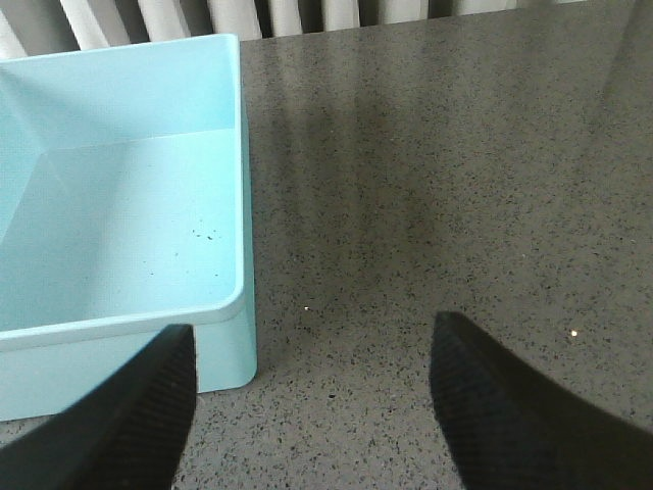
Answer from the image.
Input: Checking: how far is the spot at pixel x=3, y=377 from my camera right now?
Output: approximately 27.7 cm
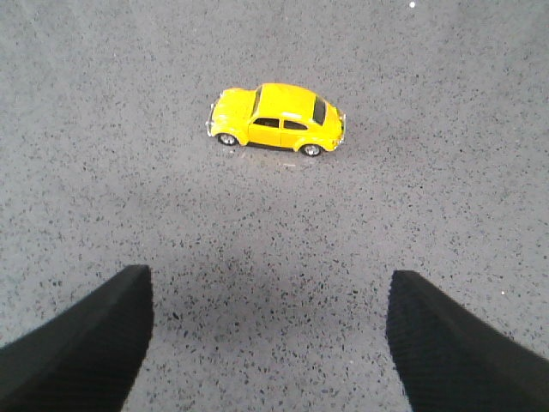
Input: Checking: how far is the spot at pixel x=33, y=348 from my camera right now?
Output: approximately 7.4 cm
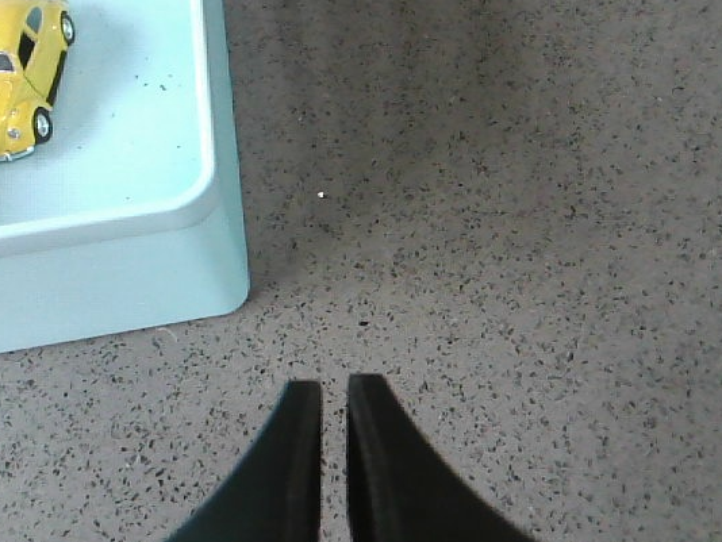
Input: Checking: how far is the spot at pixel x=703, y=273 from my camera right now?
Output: approximately 28.7 cm
